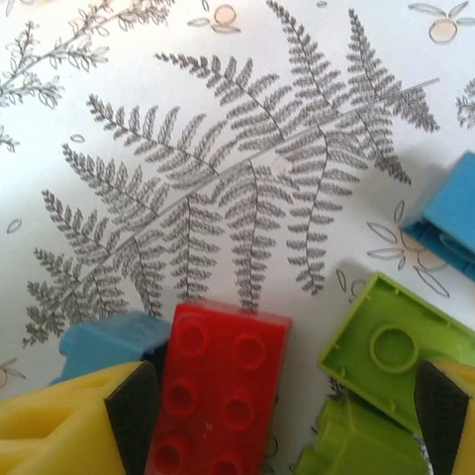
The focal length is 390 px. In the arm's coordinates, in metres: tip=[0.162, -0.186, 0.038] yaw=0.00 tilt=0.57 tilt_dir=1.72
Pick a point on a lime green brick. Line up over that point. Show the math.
Lime green brick: pixel (359, 440)
Where the gripper would land: (291, 363)
Gap right in the image ≈ 0.018 m
Gap up in the image ≈ -0.014 m
Image right, in the arm's axes = (cos(yaw), sin(yaw)) = (cos(0.00), sin(0.00)) = (1.000, 0.000)
Image up, in the arm's axes = (-sin(yaw), cos(yaw)) = (0.000, 1.000)
Move = gap right × image right + gap up × image up = 0.018 × (1.000, 0.000) + (-0.014) × (0.000, 1.000) = (0.018, -0.014) m
Target = tip + move = (0.162, -0.186) + (0.018, -0.014) = (0.180, -0.200) m
Distance to move = √(0.018² + (-0.014)²) = 0.023 m
Lined up to begin with (within 0.02 m)? 0.023 ≥ 0.02, so no
